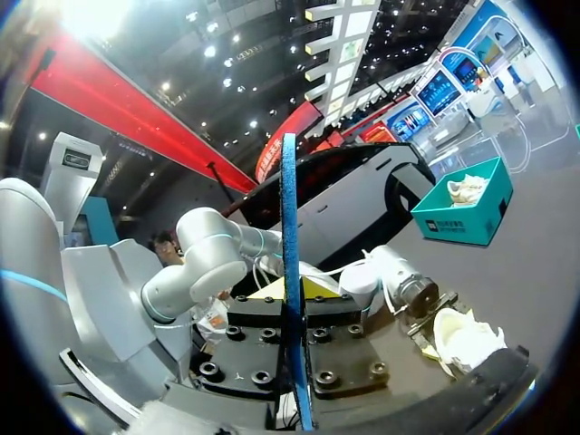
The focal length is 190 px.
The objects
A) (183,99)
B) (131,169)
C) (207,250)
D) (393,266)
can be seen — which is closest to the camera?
(207,250)

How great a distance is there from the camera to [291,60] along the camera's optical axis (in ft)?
15.78

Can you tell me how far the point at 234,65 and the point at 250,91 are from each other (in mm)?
1177

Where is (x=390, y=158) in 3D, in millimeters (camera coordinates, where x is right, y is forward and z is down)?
(1489, 2655, -784)

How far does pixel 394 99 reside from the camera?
6600mm

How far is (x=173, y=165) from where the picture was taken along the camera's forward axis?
5.62 m

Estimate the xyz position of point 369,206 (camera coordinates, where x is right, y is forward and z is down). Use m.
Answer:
(1.092, 2.655, -0.036)

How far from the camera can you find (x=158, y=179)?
555.6 cm

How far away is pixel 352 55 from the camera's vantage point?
524.8 cm

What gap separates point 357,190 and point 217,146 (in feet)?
18.16

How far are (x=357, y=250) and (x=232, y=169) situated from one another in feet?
18.87

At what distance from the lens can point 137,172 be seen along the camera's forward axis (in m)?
4.71

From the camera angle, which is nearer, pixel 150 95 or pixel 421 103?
pixel 150 95

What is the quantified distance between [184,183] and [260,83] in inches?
173.08

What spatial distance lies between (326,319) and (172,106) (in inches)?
232.63

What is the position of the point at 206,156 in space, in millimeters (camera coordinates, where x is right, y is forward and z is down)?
(-3110, 6148, -1852)

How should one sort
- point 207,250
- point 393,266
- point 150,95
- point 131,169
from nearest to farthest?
1. point 207,250
2. point 393,266
3. point 150,95
4. point 131,169

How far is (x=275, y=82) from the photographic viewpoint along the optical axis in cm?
534.9

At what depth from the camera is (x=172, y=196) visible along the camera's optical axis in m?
6.20

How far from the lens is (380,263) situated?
479 mm

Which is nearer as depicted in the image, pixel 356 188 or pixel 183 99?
pixel 356 188

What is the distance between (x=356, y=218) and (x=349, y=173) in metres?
0.66

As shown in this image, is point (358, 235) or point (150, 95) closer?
point (358, 235)
